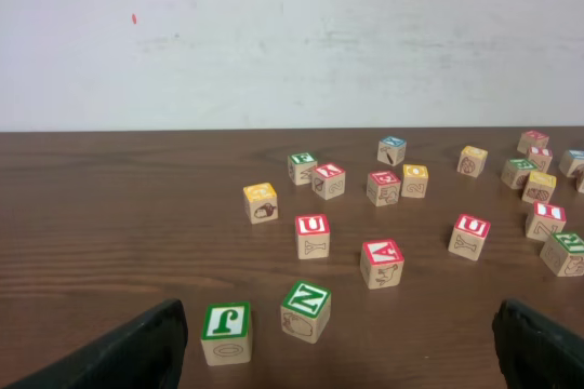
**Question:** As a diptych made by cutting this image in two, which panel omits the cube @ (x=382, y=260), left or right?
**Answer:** left

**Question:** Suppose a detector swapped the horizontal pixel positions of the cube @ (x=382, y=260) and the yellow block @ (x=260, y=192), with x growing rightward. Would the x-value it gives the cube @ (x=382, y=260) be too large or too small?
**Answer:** too small

